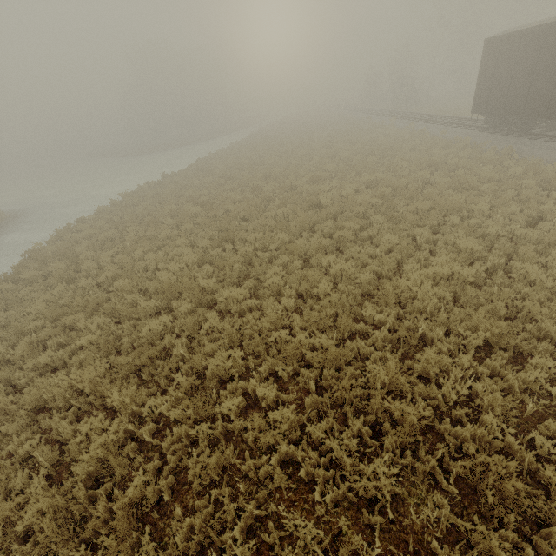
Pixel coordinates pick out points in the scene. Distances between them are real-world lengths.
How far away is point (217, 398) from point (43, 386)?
390cm

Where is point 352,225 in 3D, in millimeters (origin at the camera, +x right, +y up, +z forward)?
(2651, 1876, 9922)

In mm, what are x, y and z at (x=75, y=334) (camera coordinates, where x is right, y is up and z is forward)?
(-5584, -1542, 7652)

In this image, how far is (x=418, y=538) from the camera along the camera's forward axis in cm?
351

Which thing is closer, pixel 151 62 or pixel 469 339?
pixel 469 339

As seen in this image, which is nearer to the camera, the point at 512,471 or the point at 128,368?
the point at 512,471

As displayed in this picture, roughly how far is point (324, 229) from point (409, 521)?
27.4 feet

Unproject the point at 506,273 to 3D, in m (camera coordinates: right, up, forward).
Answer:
(6.06, 0.13, 7.36)

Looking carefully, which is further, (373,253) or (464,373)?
(373,253)

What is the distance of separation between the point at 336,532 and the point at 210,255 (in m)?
8.79

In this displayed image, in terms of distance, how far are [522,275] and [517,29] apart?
15502 millimetres

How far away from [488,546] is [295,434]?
2.57 m

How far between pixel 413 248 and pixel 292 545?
757 centimetres

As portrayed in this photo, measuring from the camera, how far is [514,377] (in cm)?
467

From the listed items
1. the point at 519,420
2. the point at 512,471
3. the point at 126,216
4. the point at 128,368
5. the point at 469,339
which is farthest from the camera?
the point at 126,216

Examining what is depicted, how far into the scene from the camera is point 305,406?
16.3 feet

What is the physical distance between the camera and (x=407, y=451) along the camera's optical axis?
412 centimetres

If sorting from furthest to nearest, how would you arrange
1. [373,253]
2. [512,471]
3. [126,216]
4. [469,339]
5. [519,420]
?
1. [126,216]
2. [373,253]
3. [469,339]
4. [519,420]
5. [512,471]

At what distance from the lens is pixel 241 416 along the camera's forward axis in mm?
5246

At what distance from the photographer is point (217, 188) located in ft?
59.2
